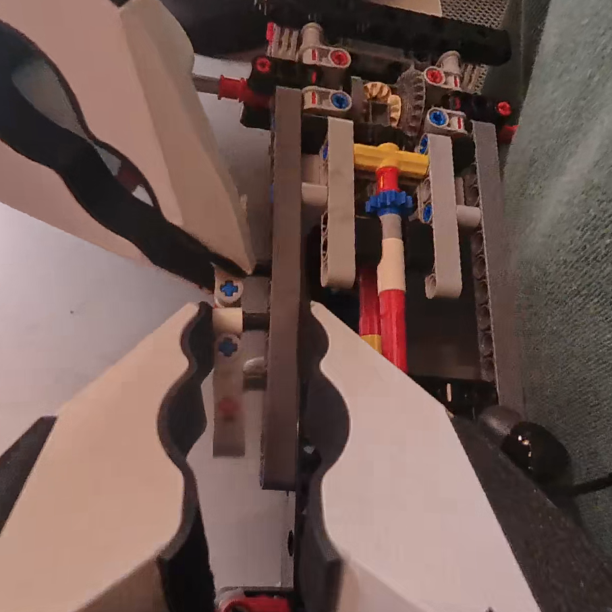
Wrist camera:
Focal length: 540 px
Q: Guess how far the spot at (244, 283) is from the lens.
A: 14.9 cm
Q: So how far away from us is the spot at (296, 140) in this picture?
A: 16.6 cm
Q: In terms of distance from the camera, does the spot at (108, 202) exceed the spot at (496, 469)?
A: yes
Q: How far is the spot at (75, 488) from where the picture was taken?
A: 7.5 cm
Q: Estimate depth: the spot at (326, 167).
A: 16.5 cm
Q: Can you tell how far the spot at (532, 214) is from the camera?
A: 15.8 cm
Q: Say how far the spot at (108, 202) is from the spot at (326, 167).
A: 6.4 cm
